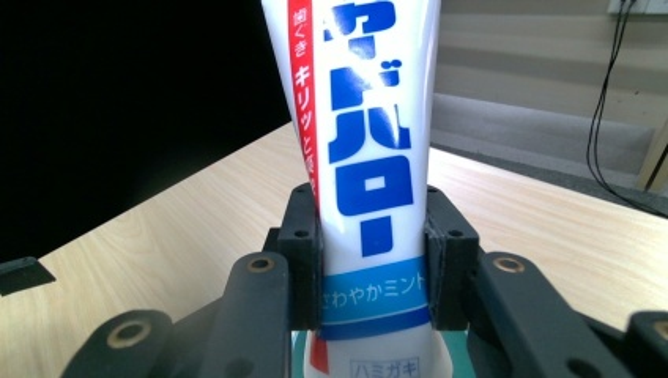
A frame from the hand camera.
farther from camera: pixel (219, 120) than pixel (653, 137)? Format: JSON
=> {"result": false}
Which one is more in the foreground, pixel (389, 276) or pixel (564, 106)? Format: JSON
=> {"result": "pixel (389, 276)"}
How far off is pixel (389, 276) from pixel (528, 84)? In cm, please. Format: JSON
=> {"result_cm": 144.6}
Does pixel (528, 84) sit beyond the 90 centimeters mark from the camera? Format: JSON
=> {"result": true}
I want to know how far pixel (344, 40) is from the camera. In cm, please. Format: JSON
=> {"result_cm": 8.3}
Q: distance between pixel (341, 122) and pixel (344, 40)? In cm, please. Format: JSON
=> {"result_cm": 2.0}
